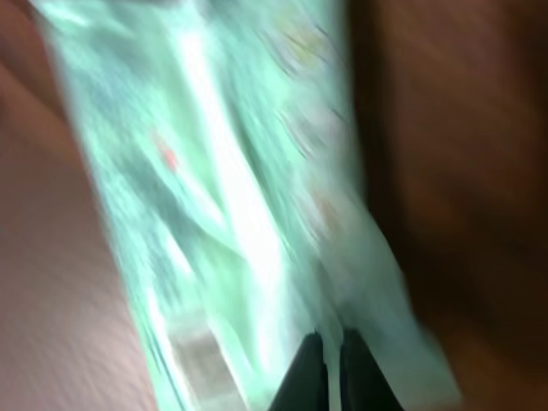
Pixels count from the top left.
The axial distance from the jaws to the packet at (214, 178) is 4.4 centimetres.
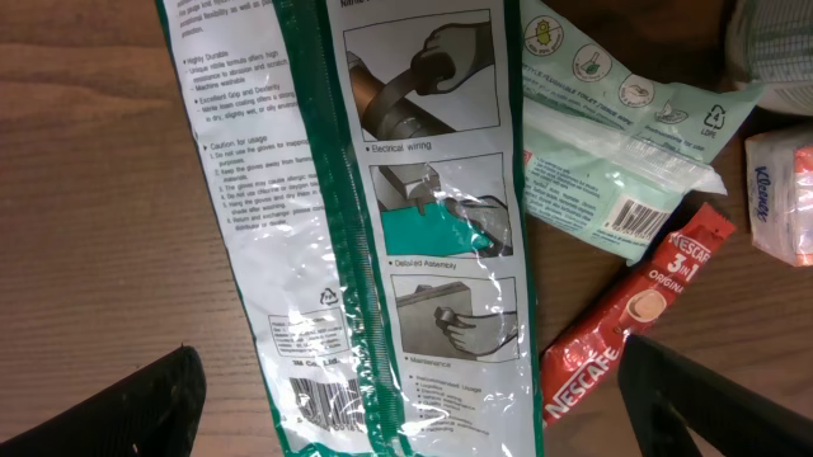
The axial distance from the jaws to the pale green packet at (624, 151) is 8.3 centimetres.
